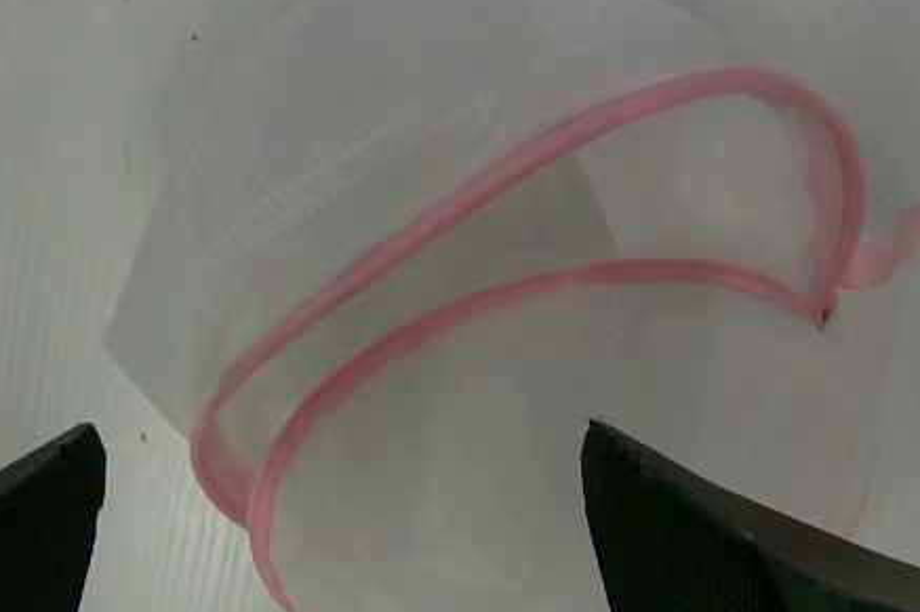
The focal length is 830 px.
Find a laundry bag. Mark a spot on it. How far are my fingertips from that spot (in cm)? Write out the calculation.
Where the fingertips would meet: at (339, 443), depth ≈ 14.9 cm
Laundry bag: at (487, 209), depth ≈ 25.8 cm
Ahead = object depth - fingertip depth = 25.8 - 14.9 = 10.9 cm
Right of the fingertips ≈ 4.5 cm
Down from the fingertips ≈ -5.8 cm
Total distance = sqrt(ahead^2 + right^2 + down^2) = sqrt(10.9^2 + 4.5^2 + (-5.8)^2) = 13.1 cm
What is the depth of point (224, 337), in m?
0.278
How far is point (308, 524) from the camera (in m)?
0.276
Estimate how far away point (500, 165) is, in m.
0.255
